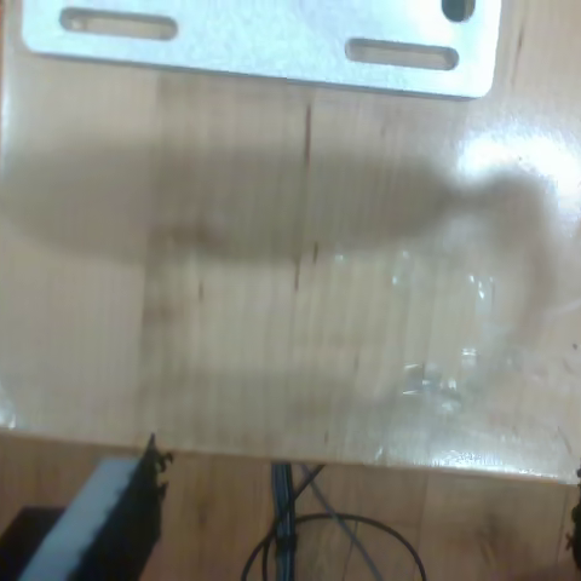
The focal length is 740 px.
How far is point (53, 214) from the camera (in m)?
0.22
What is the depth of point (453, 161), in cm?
21.9
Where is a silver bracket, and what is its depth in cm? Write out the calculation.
Position in the image: (266, 50)
Edge pixels: (27, 49), (496, 49)
Size in pixels = 496 - 27 = 469 px
Real size ≈ 13.0 cm
Distance = focal length · real size / size in pixels = 740 · 13.0 / 469 = 20.5 cm
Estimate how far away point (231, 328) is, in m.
0.22
